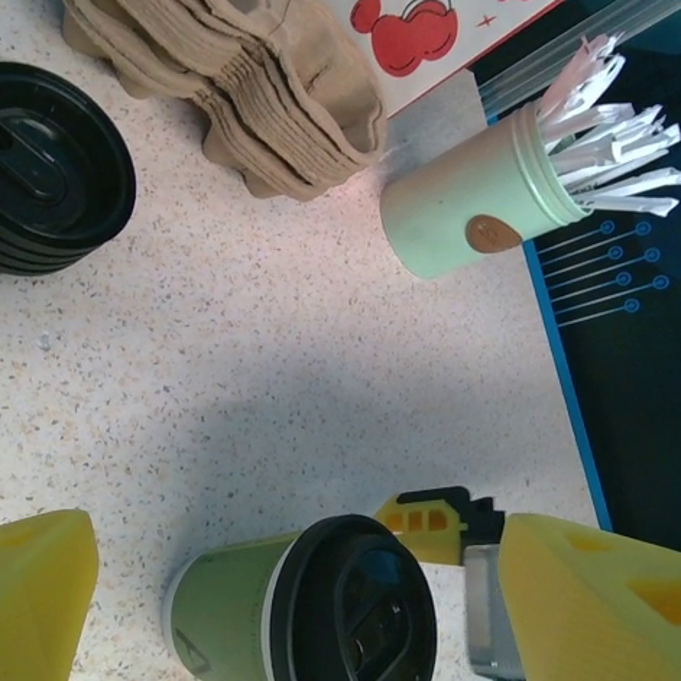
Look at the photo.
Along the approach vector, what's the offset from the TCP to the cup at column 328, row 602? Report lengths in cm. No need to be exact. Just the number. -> 7
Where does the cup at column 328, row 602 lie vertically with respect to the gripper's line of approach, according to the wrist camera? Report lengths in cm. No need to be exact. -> down by 11
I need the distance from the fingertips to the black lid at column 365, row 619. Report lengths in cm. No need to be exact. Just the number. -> 15
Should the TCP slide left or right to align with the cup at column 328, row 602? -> right
